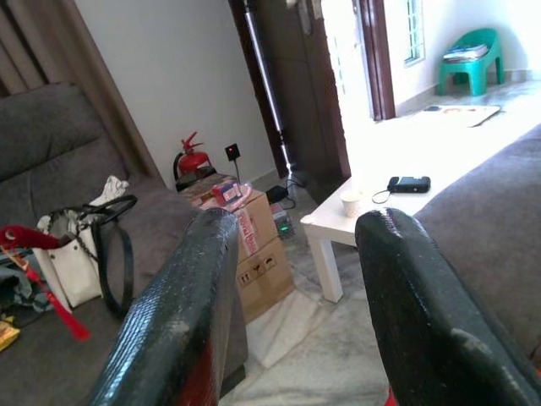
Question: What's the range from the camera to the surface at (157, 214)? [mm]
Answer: Approximately 837 millimetres.

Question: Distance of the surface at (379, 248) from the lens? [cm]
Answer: Approximately 8.3 centimetres.

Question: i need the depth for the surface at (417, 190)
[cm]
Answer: Approximately 100.7 centimetres.

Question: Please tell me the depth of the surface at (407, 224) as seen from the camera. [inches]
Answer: Approximately 3.3 inches.

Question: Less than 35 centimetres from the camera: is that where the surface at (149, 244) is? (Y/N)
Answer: N.

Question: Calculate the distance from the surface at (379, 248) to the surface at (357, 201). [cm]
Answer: Approximately 92.1 centimetres.

